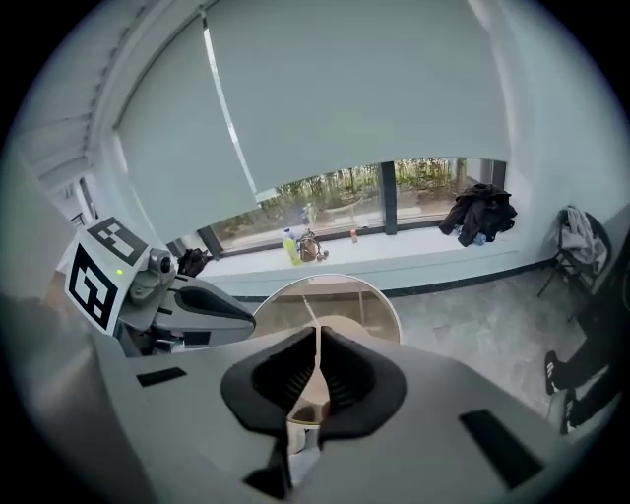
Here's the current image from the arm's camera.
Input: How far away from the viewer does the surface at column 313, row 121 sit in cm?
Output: The camera is 63.3 centimetres from the surface at column 313, row 121.
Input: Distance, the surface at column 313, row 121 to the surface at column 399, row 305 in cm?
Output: Close to 126.1 centimetres.
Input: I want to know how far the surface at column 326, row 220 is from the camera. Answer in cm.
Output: Maybe 113.8 centimetres.
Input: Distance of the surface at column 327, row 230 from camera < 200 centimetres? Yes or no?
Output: Yes
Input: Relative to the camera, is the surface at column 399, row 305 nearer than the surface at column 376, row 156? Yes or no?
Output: No
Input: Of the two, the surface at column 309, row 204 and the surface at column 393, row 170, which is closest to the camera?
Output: Looks like the surface at column 393, row 170.
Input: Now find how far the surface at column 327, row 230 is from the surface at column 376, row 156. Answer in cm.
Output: About 61.8 centimetres, straight-line.
